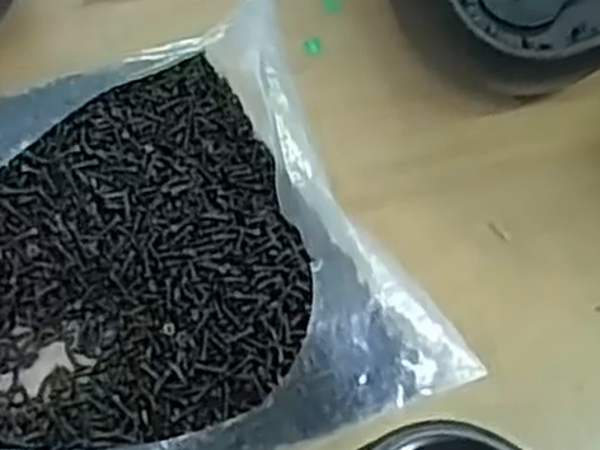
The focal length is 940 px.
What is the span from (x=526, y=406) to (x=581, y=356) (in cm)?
3.4

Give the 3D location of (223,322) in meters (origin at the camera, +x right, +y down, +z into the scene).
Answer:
(-0.033, 0.040, 0.396)

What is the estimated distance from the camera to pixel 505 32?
42.5 centimetres

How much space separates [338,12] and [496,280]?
0.515ft

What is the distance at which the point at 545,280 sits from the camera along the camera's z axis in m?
0.44

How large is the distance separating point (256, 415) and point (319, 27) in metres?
0.20

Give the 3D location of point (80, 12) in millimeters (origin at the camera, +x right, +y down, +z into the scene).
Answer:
(-111, -108, 461)

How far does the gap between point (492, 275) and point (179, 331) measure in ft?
0.47

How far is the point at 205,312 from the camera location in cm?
39.7

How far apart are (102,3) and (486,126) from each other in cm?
20.2

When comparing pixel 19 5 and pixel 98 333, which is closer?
pixel 98 333

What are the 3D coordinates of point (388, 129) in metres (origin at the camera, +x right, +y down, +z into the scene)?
(0.043, -0.048, 0.465)

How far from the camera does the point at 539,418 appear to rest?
0.41 metres

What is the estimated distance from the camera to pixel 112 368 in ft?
1.30

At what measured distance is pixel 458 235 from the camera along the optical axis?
1.462ft

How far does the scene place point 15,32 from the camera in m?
0.45

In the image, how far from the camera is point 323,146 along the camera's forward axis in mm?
462

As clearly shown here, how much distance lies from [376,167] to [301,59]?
67 millimetres

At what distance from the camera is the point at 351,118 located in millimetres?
465
